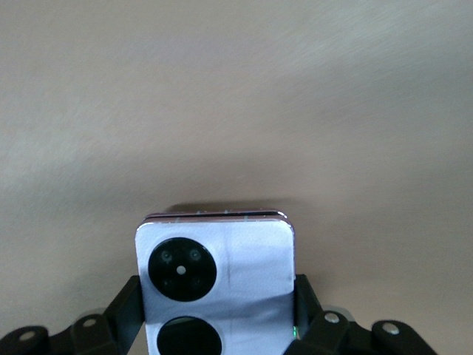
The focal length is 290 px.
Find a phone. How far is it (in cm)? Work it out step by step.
Position in the image: (217, 273)
Endpoints: (141, 284), (293, 281)
Apparent size = sqrt((293 - 141)**2 + (284 - 281)**2) = 152 px
Real size ~ 6.8 cm
Depth = focal length * real size / apparent size = 290 * 6.8 / 152 = 13.0 cm
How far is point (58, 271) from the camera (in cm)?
16.1
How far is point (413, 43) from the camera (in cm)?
13.3
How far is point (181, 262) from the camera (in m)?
0.124
